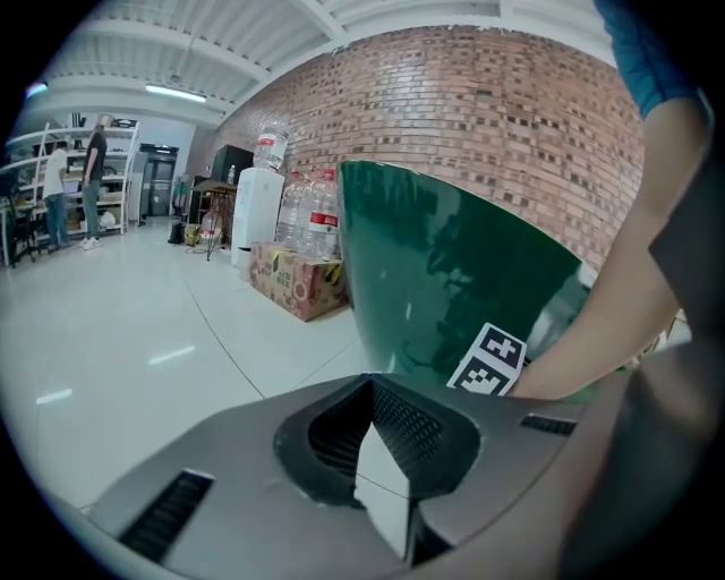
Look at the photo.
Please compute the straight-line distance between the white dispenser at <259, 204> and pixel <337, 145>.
75.0cm
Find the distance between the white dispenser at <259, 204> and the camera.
116.1cm
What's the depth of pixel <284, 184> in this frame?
136.5cm
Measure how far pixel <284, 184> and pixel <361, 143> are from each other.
82.5cm
